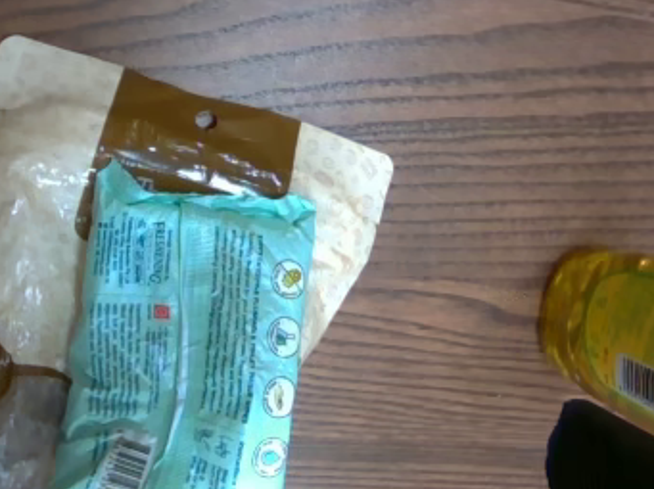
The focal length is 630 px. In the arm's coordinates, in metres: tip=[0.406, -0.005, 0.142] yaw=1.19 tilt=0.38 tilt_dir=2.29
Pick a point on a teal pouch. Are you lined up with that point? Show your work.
Teal pouch: pixel (198, 257)
Spot straight below the gripper: (179, 273)
Gap right in the image ≈ 0.006 m
Gap up in the image ≈ 0.006 m
Image right, in the arm's axes = (cos(yaw), sin(yaw)) = (cos(1.19), sin(1.19)) = (0.372, 0.928)
Image up, in the arm's axes = (-sin(yaw), cos(yaw)) = (-0.928, 0.372)
Move = gap right × image right + gap up × image up = 0.006 × (0.372, 0.928) + 0.006 × (-0.928, 0.372) = (-0.003, 0.008) m
Goal = tip + move = (0.406, -0.005) + (-0.003, 0.008) = (0.403, 0.003) m
Length of the move = √((-0.003)² + 0.008²) = 0.009 m
Lined up (within 0.02 m)? 0.009 < 0.02, so yes
